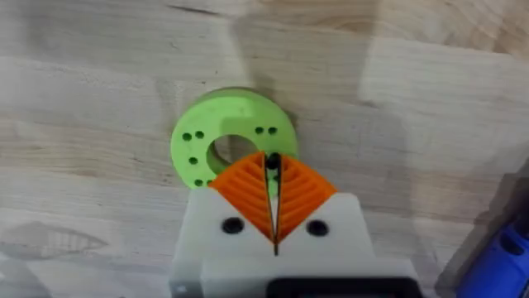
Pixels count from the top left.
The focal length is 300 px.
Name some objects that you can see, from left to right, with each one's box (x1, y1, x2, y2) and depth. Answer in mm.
1. green ring: [170, 89, 298, 188], 191 mm
2. blue plastic object: [456, 219, 529, 298], 235 mm

